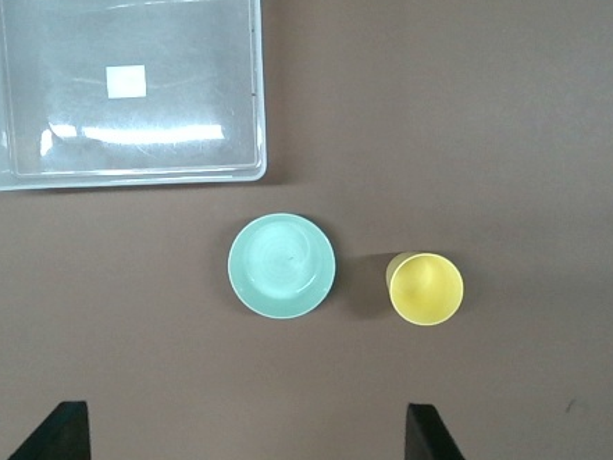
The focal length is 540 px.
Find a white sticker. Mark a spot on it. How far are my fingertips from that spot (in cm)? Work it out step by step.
Where the fingertips would meet: at (247, 436), depth ≈ 16.4 cm
White sticker: at (127, 81), depth ≈ 62.2 cm
Ahead = object depth − fingertip depth = 62.2 − 16.4 = 45.8 cm
Right of the fingertips ≈ -16.8 cm
Down from the fingertips ≈ -23.7 cm
Total distance = √(ahead² + right² + down²) = √(45.8² + (-16.8)² + (-23.7)²) = 54.2 cm
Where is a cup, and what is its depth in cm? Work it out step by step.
Pixel: (426, 288)
Opposite edges: (425, 253), (425, 324)
Span in the image = 324 − 253 = 71 px
True span ≈ 7.8 cm
Depth = focal length × true span / span in the image = 540 × 7.8 / 71 = 59.3 cm
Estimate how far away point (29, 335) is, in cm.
66.0
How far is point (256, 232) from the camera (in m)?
0.64
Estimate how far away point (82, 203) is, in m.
0.64
